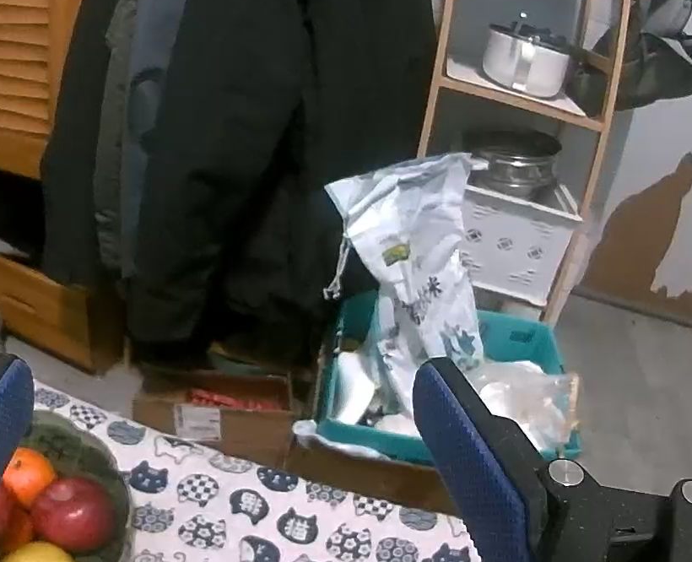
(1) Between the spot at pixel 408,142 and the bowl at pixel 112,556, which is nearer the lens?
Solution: The bowl at pixel 112,556.
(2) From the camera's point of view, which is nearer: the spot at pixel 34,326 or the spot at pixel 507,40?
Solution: The spot at pixel 507,40.
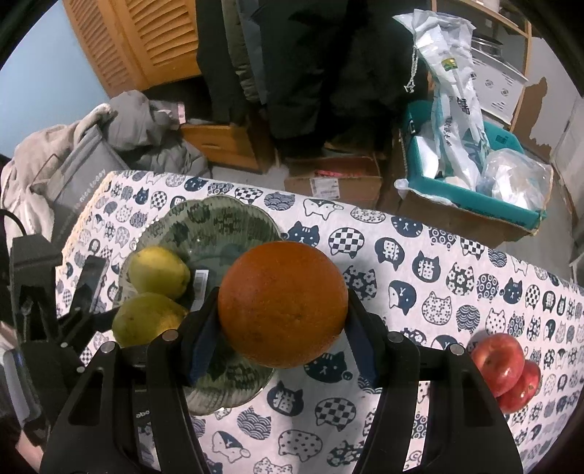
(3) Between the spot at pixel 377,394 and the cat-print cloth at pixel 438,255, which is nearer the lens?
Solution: The spot at pixel 377,394.
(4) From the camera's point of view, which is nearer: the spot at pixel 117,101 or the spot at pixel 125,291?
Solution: The spot at pixel 125,291.
